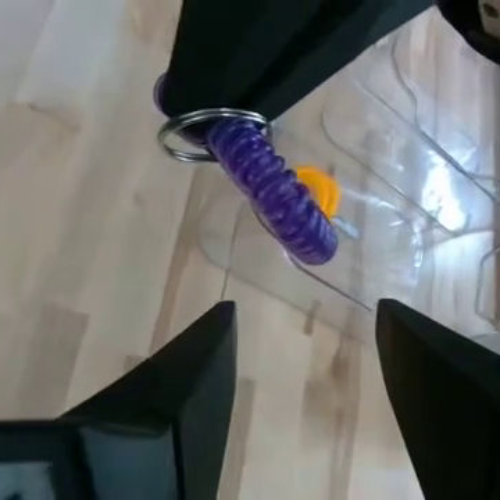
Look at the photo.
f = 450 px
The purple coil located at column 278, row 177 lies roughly 42 mm from the fingertips.
